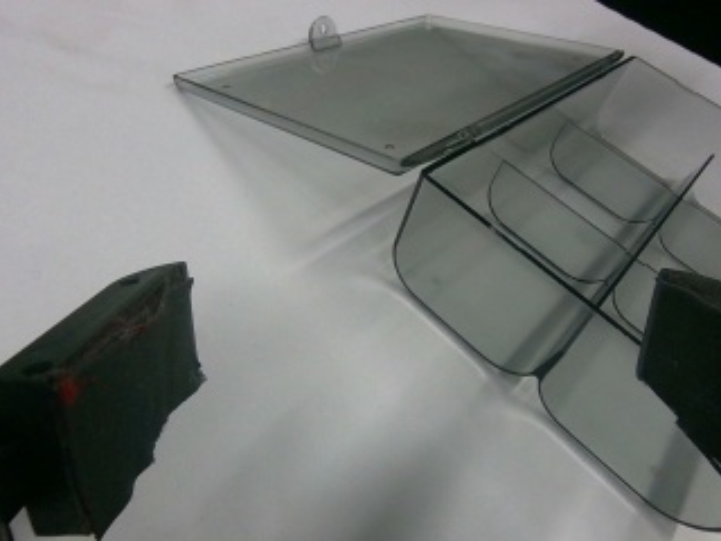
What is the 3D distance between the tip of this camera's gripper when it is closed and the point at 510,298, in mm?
39

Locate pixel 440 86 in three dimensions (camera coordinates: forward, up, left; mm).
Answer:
(265, 100, -44)

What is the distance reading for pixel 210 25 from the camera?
0.251 meters

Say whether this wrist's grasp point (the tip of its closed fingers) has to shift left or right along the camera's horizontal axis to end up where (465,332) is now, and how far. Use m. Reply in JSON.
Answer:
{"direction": "right", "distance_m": 0.022}

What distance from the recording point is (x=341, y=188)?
195 mm

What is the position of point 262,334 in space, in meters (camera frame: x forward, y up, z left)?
(0.145, -0.019, 0.029)

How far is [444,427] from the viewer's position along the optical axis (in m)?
0.139

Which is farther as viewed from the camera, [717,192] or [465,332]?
[717,192]

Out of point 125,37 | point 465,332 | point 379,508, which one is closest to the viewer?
point 379,508

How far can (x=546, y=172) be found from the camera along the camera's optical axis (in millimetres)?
234

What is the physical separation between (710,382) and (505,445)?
0.245 feet

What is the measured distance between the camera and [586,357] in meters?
0.128

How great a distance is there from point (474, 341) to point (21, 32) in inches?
8.90

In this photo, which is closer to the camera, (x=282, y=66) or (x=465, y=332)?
(x=465, y=332)

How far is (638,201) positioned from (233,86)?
0.202 metres

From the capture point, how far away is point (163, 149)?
0.605ft

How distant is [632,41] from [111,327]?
0.464m

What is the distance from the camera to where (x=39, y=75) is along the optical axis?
0.196m

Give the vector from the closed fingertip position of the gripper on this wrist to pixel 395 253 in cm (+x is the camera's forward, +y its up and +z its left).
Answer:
(4.9, 1.3, 0.1)

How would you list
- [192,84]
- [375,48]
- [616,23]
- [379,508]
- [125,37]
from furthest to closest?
[616,23] > [375,48] > [125,37] > [192,84] > [379,508]

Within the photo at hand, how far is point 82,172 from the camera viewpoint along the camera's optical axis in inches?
6.62

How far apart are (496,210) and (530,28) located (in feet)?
0.759

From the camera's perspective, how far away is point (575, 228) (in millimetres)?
211

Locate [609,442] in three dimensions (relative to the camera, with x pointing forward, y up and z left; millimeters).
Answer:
(137, -49, -71)

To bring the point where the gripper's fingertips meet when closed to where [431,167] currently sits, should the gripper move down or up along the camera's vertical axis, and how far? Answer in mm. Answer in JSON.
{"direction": "up", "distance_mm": 37}

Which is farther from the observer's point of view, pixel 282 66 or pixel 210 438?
pixel 282 66

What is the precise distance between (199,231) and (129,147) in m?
0.048
